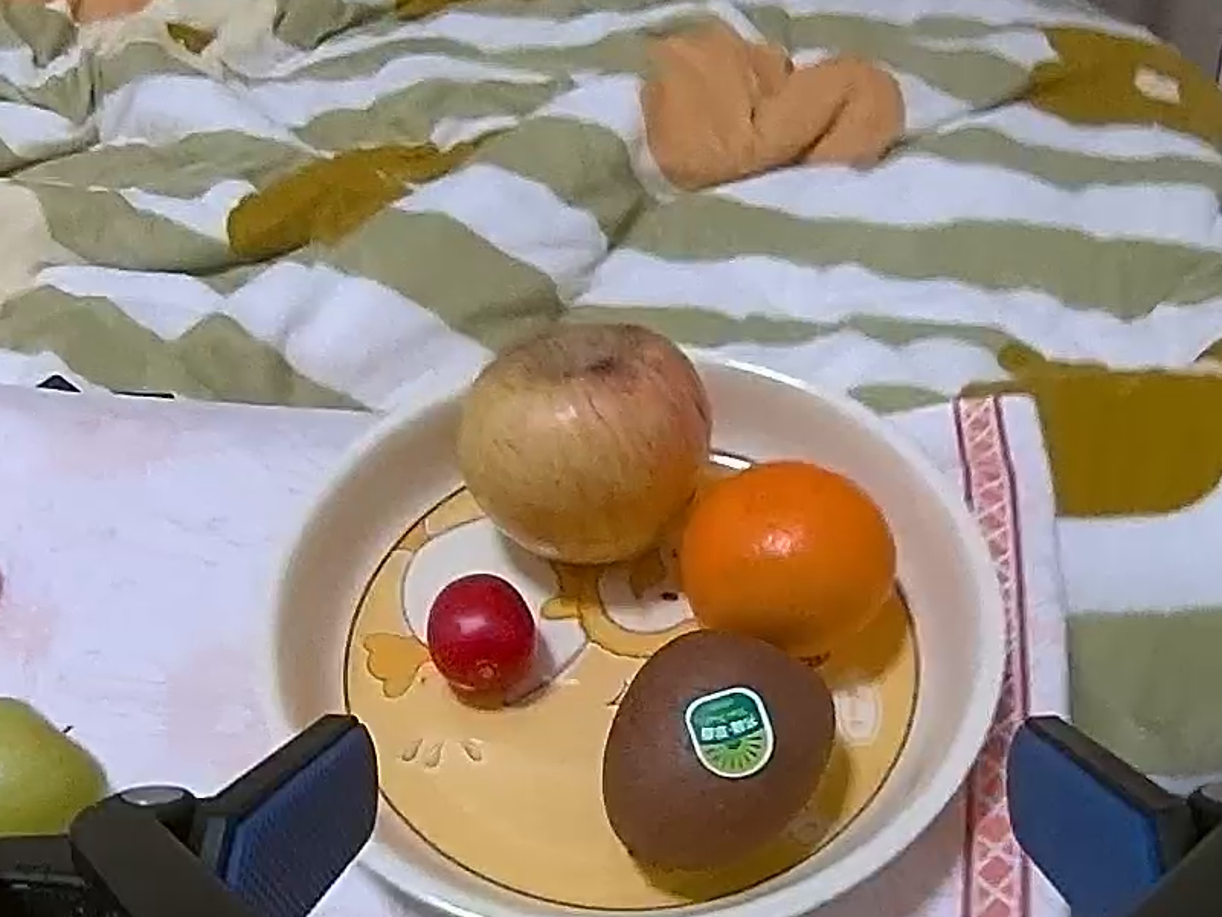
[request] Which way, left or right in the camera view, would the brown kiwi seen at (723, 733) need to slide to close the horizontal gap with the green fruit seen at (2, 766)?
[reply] left
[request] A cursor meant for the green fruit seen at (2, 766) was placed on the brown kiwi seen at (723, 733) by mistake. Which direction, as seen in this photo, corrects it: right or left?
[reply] left
